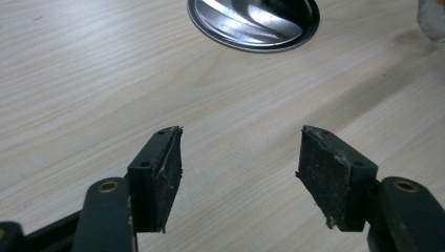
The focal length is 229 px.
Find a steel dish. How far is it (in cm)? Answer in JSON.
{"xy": [254, 24], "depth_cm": 24.5}
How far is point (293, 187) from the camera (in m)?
0.166
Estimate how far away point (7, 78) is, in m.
0.188
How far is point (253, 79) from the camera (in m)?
0.212
